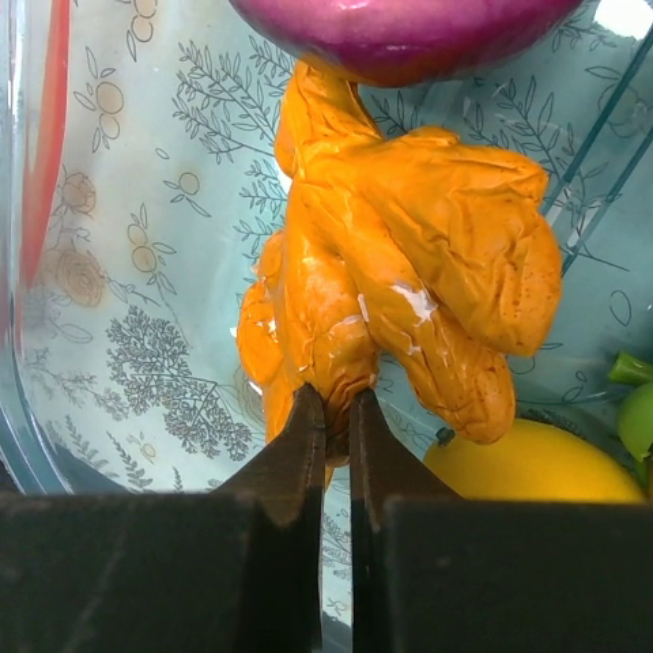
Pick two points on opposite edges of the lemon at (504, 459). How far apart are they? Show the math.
Actual size: about 5.1 cm
Edges: (425, 457), (616, 463)
Apparent size = sqrt((616 - 425)^2 + (463 - 457)^2) = 191 px
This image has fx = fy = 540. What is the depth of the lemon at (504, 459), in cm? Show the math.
Depth = focal length * actual size / apparent size = 540 * 5.1 / 191 = 14.4 cm
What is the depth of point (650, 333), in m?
0.150
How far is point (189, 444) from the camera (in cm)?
25.1
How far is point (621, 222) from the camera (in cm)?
14.3
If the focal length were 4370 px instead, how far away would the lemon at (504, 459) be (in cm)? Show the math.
Depth = focal length * actual size / apparent size = 4370 * 5.1 / 191 = 116.7 cm
